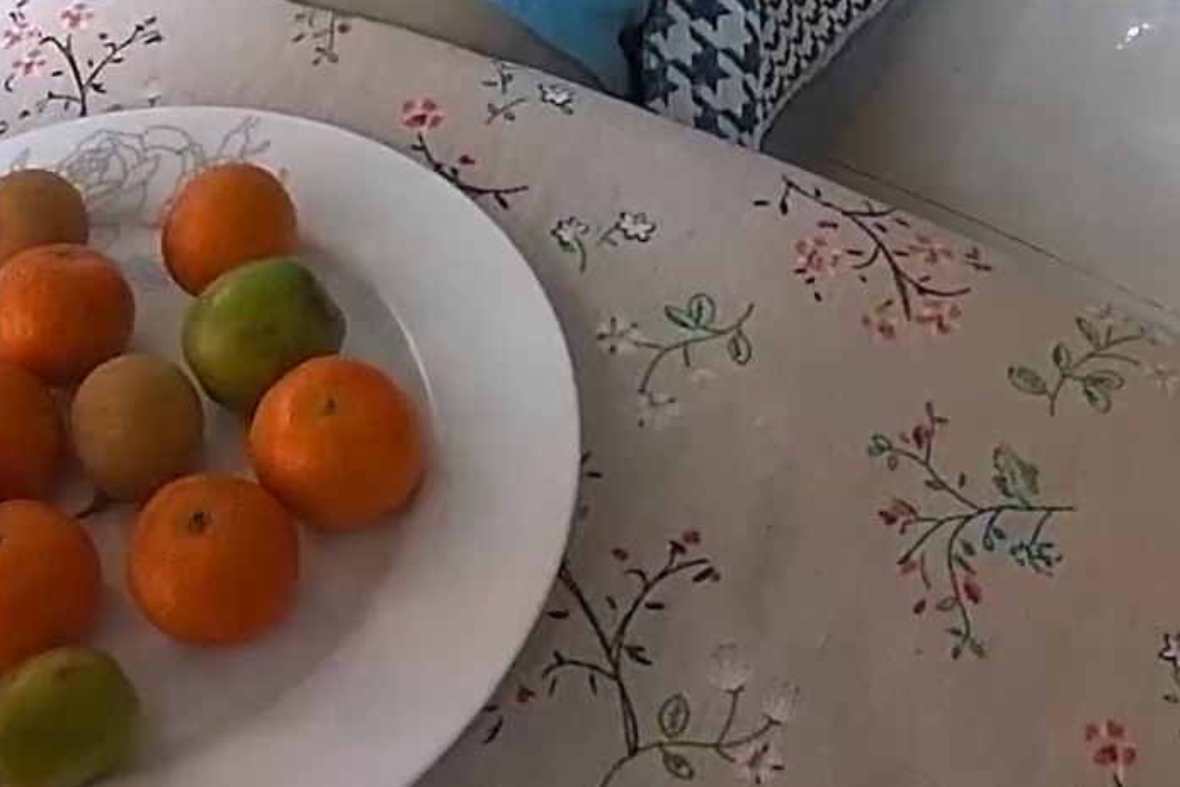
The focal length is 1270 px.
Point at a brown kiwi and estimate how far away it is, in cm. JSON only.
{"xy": [22, 208], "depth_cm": 26.3}
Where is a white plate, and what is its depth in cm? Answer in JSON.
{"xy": [277, 745], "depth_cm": 21.6}
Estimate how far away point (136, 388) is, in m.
0.238
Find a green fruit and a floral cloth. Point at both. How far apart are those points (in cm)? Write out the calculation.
Green fruit: at (62, 721), depth ≈ 20.4 cm
Floral cloth: at (920, 537), depth ≈ 25.0 cm
Offset in the image plane ≈ 16.3 cm
Depth offset = 25.0 - 20.4 = 4.6 cm
Distance = sqrt(offset in the image plane^2 + depth offset^2) = sqrt(16.3^2 + 4.6^2) = 16.9 cm
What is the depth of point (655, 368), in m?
0.272
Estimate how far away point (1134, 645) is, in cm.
23.6
